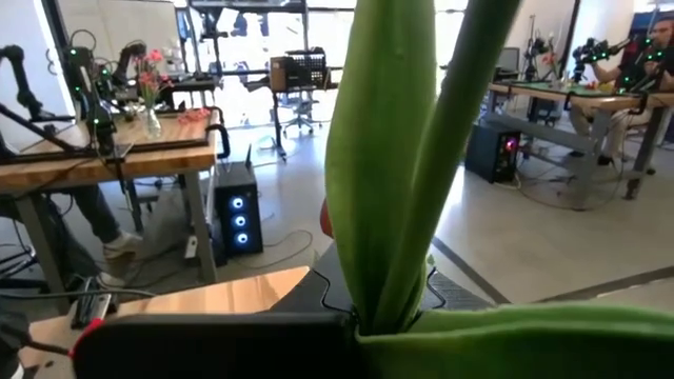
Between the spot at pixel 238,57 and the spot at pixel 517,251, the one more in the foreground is the spot at pixel 517,251.
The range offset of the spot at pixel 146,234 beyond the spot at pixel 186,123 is 0.42 m.
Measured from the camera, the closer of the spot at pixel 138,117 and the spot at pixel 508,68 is the spot at pixel 138,117.
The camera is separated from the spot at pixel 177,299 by 0.55 m.
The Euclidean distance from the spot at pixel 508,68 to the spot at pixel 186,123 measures 3.26 m.
